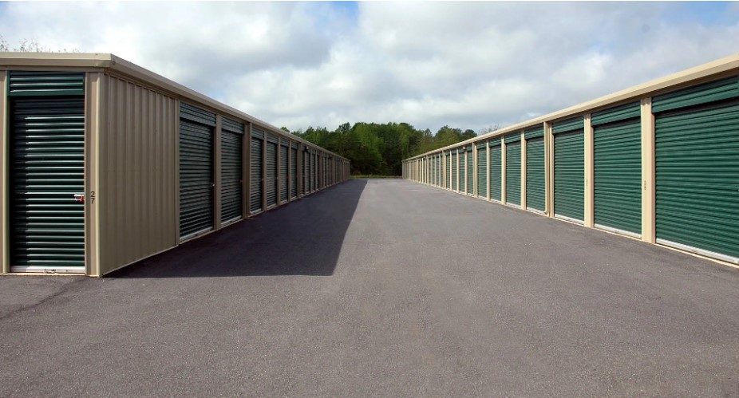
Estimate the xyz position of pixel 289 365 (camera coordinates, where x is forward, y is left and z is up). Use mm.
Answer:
(3439, 667, -1387)

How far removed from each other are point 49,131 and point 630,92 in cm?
1112

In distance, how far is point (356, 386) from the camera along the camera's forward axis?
311 centimetres

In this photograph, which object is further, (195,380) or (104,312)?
(104,312)

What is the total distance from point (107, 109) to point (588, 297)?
23.9 ft

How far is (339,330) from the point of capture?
417 cm

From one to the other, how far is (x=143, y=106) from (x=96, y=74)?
102 cm

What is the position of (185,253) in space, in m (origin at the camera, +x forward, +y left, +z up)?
(7.97, 3.54, -1.05)

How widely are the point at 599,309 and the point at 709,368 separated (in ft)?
4.65

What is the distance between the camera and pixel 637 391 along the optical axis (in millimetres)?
3041

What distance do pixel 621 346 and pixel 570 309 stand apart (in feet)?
3.16

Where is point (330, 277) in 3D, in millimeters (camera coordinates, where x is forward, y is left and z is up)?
(6090, 570, -1163)

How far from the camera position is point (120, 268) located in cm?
675

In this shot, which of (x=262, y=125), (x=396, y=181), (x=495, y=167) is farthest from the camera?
(x=396, y=181)

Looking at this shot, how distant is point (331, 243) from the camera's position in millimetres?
8828

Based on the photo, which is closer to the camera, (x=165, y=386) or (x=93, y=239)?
(x=165, y=386)

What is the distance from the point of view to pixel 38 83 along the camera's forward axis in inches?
247

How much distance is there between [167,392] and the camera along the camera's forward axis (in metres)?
3.05

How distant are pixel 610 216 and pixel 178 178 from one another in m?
10.2

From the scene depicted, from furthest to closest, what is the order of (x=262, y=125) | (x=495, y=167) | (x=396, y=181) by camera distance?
(x=396, y=181) > (x=495, y=167) > (x=262, y=125)

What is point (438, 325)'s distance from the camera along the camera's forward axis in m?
4.30

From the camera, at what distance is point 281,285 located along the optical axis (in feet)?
18.7
